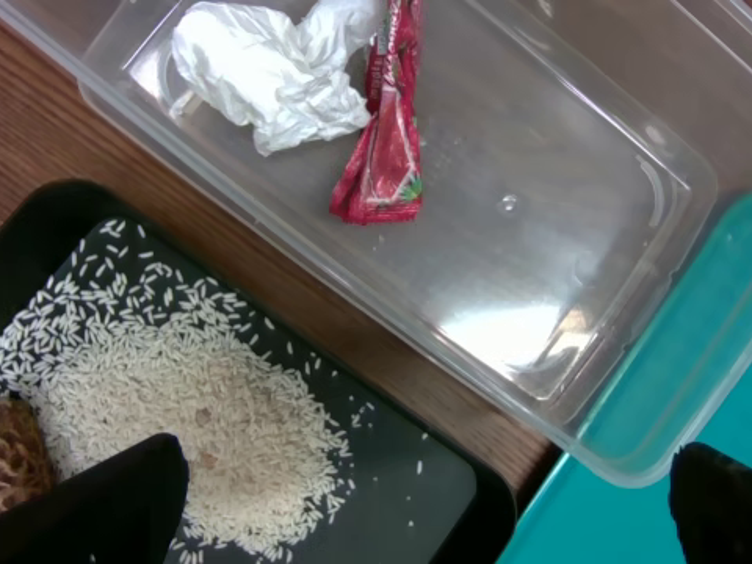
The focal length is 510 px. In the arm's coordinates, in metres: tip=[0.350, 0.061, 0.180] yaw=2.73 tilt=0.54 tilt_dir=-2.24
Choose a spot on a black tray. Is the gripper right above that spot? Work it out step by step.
Black tray: at (58, 218)
Where the gripper would land: (377, 368)
Error right in the image ≈ -0.154 m
Error up in the image ≈ 0.073 m
Image right, in the arm's axes = (cos(yaw), sin(yaw)) = (cos(2.73), sin(2.73)) = (-0.916, 0.400)
Image up, in the arm's axes = (-sin(yaw), cos(yaw)) = (-0.400, -0.916)
Move = error right × image right + error up × image up = -0.154 × (-0.916, 0.400) + 0.073 × (-0.400, -0.916) = (0.112, -0.128) m
Target = tip + move = (0.350, 0.061) + (0.112, -0.128) = (0.462, -0.067) m
Distance to move = √(0.112² + (-0.128)²) = 0.170 m
Lined up (within 0.02 m)? 0.170 ≥ 0.02, so no
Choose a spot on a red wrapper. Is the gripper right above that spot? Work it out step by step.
Red wrapper: at (378, 188)
Where the gripper would land: (377, 368)
Error right in the image ≈ -0.002 m
Error up in the image ≈ 0.092 m
Image right, in the arm's axes = (cos(yaw), sin(yaw)) = (cos(2.73), sin(2.73)) = (-0.916, 0.400)
Image up, in the arm's axes = (-sin(yaw), cos(yaw)) = (-0.400, -0.916)
Move = error right × image right + error up × image up = -0.002 × (-0.916, 0.400) + 0.092 × (-0.400, -0.916) = (-0.035, -0.085) m
Target = tip + move = (0.350, 0.061) + (-0.035, -0.085) = (0.315, -0.024) m
Distance to move = √((-0.035)² + (-0.085)²) = 0.092 m
Lined up (within 0.02 m)? 0.092 ≥ 0.02, so no
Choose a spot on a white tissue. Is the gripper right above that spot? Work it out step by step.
White tissue: at (260, 65)
Where the gripper would land: (377, 368)
Error right in the image ≈ -0.055 m
Error up in the image ≈ 0.136 m
Image right, in the arm's axes = (cos(yaw), sin(yaw)) = (cos(2.73), sin(2.73)) = (-0.916, 0.400)
Image up, in the arm's axes = (-sin(yaw), cos(yaw)) = (-0.400, -0.916)
Move = error right × image right + error up × image up = -0.055 × (-0.916, 0.400) + 0.136 × (-0.400, -0.916) = (-0.004, -0.147) m
Target = tip + move = (0.350, 0.061) + (-0.004, -0.147) = (0.346, -0.086) m
Distance to move = √((-0.004)² + (-0.147)²) = 0.147 m
Lined up (within 0.02 m)? 0.147 ≥ 0.02, so no
